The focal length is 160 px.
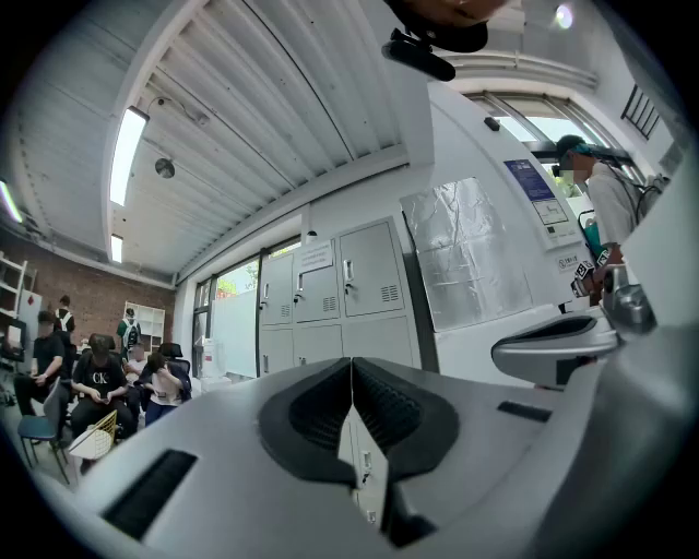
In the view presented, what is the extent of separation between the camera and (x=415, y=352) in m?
0.57

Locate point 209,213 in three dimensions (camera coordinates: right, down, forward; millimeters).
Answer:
(-1862, -865, 1706)

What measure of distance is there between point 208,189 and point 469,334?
2.50m

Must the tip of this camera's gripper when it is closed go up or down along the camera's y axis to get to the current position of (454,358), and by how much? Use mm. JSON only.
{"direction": "down", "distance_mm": 227}

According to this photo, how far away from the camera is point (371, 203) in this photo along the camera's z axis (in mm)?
1367

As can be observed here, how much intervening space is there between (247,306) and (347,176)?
2.15 metres

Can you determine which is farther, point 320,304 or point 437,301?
point 320,304

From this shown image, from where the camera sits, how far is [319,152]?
1.30m

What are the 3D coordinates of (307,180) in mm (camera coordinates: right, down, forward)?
(-462, -1064, 1605)

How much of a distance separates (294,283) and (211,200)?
5.850 feet

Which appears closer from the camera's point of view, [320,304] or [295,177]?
[320,304]

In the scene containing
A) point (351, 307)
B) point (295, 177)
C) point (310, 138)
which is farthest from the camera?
point (295, 177)

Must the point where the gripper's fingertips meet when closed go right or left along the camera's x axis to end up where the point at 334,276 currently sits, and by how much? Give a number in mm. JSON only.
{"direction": "left", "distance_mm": 83}

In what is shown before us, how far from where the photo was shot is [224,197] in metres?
1.54

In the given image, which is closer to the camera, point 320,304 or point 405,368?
point 405,368

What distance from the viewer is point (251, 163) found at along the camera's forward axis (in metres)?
1.25

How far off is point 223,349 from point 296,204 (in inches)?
70.84

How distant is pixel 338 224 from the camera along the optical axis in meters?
1.46

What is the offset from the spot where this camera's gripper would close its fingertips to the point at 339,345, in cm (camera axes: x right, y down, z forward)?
(-5.7, 24.5, 59.3)

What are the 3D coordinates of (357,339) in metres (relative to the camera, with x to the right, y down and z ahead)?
(0.032, 0.257, 0.677)

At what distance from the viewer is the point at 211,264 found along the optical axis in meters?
2.41

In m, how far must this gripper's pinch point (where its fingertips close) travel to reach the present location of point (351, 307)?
0.62

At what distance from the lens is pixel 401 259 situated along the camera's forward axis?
0.69m

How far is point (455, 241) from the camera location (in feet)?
2.07

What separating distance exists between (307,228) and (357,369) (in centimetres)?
165.3

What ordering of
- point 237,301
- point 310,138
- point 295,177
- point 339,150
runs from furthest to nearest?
point 237,301
point 295,177
point 339,150
point 310,138

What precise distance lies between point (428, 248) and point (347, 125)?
4.167 ft
